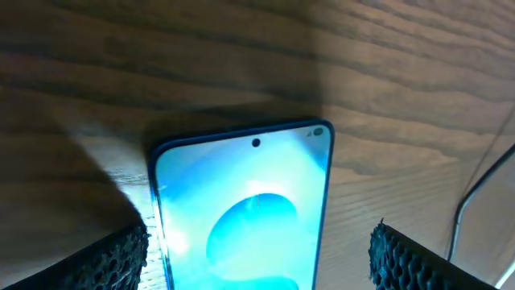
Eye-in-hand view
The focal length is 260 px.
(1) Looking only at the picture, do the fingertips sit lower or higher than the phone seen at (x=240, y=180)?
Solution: Lower
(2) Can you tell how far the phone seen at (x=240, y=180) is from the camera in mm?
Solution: About 99 mm
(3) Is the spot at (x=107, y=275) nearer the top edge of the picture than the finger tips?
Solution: No
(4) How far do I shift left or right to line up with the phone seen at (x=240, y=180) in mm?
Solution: 6 mm to the left
